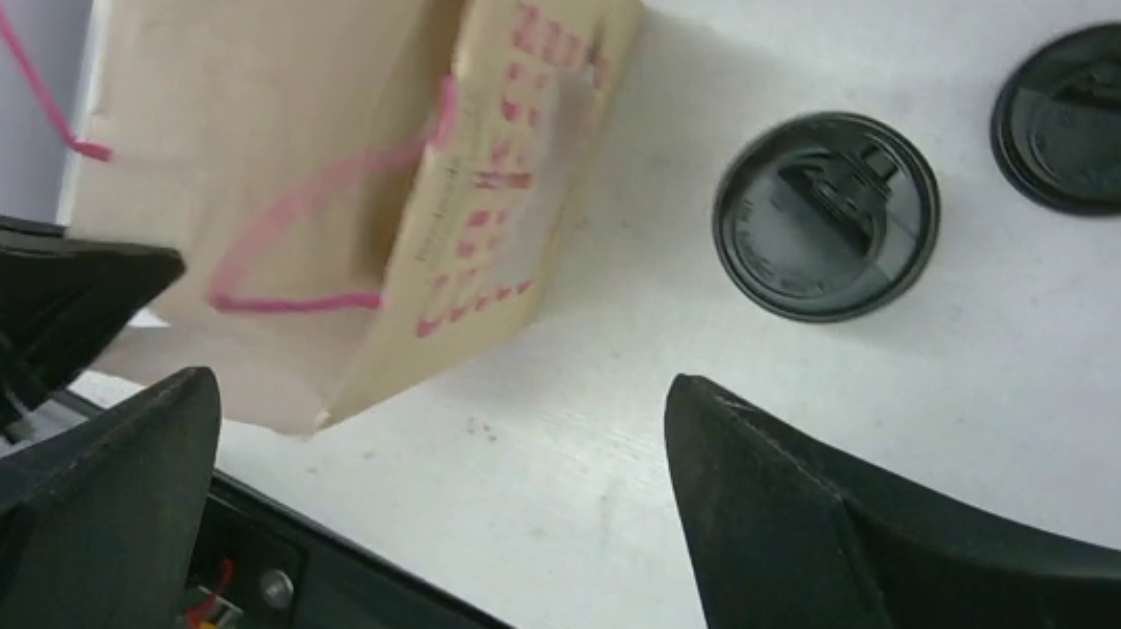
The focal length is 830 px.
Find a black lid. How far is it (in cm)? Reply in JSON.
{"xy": [828, 204], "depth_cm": 33.4}
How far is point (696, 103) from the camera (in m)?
0.476
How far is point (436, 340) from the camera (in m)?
0.350
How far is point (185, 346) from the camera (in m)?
0.365
